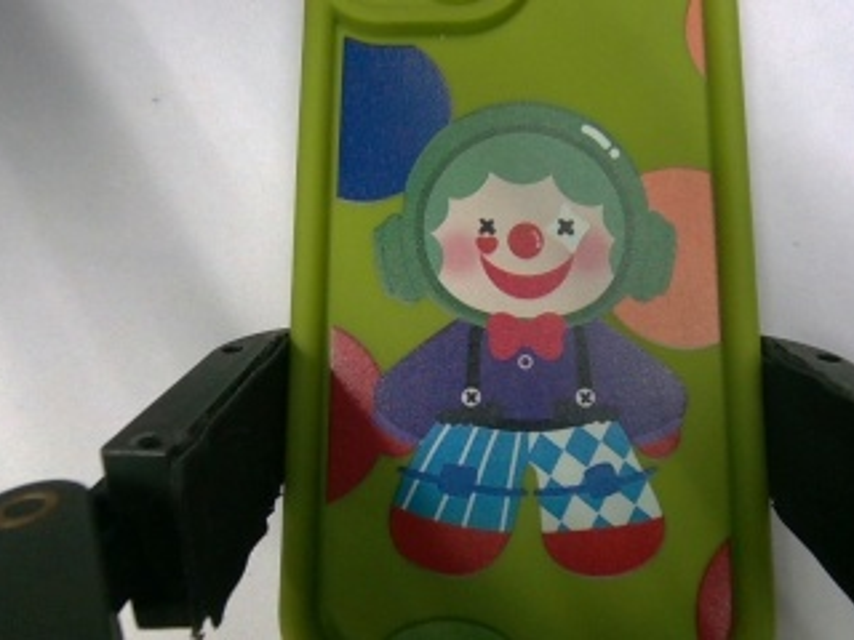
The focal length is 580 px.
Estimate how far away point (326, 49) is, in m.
0.091
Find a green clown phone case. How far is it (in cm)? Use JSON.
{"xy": [527, 497], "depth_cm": 8.1}
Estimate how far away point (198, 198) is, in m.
0.111
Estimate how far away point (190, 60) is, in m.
0.115
